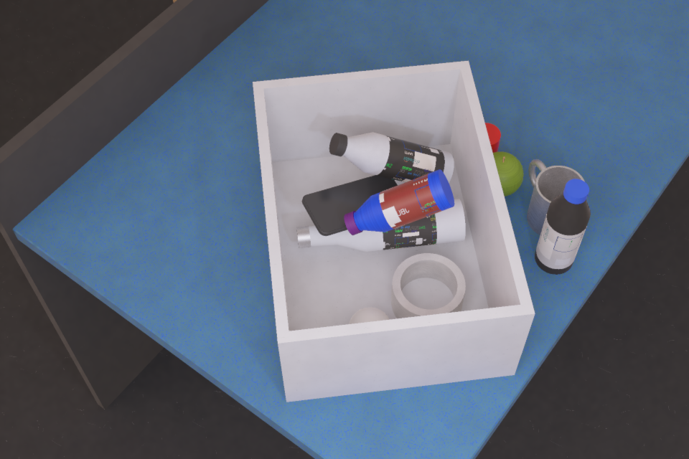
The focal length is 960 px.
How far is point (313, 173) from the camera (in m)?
1.441
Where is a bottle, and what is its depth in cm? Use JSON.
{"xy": [402, 204], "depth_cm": 122.3}
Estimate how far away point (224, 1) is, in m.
1.537
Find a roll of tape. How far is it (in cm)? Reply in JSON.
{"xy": [429, 270], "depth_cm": 132.4}
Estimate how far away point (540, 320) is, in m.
1.306
